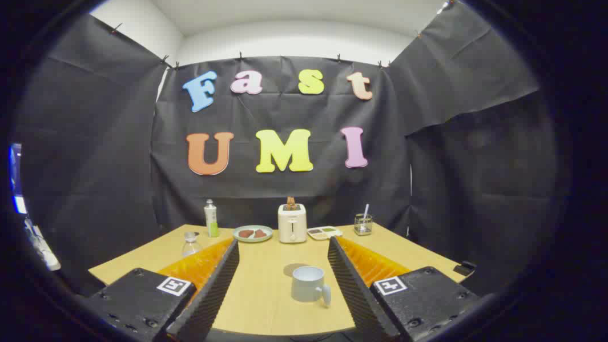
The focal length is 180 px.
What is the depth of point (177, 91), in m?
1.069
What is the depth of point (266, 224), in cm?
104.3
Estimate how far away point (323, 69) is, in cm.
117.8
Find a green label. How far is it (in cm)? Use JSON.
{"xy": [210, 217], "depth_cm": 80.2}
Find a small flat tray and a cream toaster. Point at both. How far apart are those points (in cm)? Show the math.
Small flat tray: pixel (324, 233), depth ≈ 82.9 cm
Cream toaster: pixel (292, 223), depth ≈ 75.3 cm
Offset in the image plane ≈ 18.4 cm
Depth offset = 82.9 - 75.3 = 7.6 cm
Straight-line distance = √(offset in the image plane² + depth offset²) = √(18.4² + 7.6²) = 19.9 cm
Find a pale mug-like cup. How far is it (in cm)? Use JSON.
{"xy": [307, 285], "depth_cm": 32.0}
